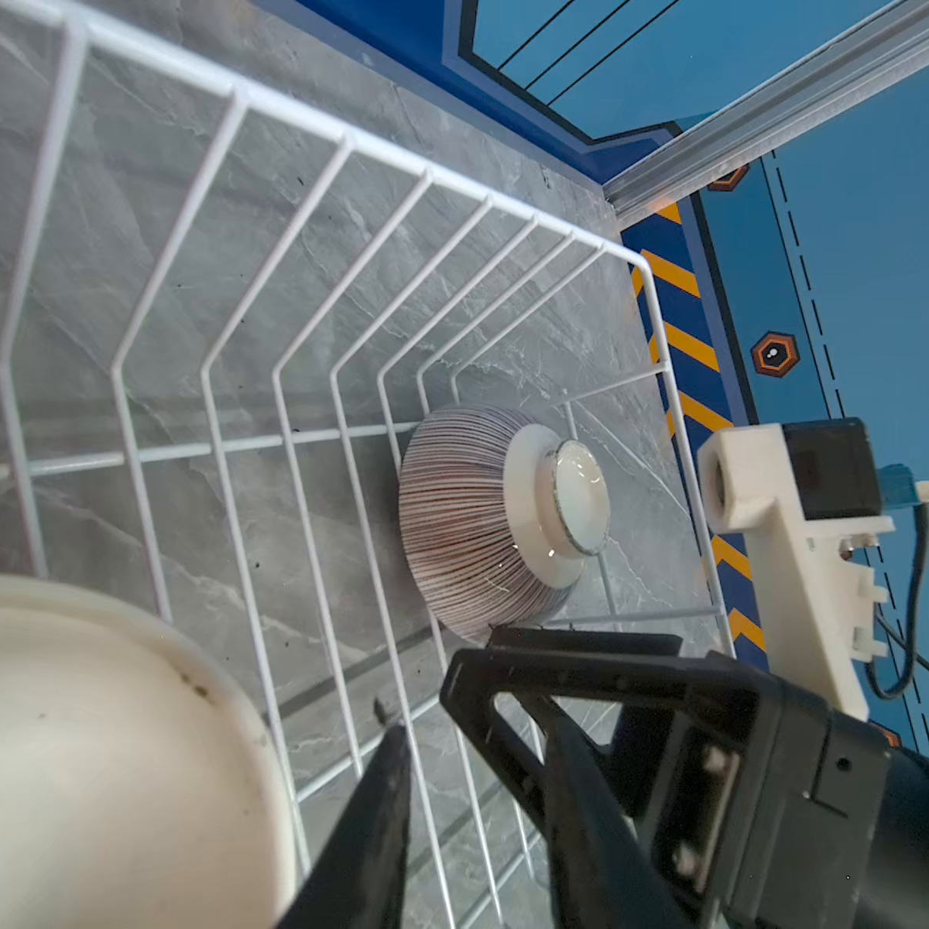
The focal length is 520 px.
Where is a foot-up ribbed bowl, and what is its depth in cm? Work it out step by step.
Position in the image: (464, 523)
Edges: (399, 524), (608, 524)
Size in pixels = 608 - 399 = 209 px
Actual size ≈ 9.2 cm
Depth = focal length · actual size / size in pixels = 520 · 9.2 / 209 = 22.9 cm
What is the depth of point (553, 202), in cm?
45.9
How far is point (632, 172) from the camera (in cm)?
59.4
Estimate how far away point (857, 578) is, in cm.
16.6
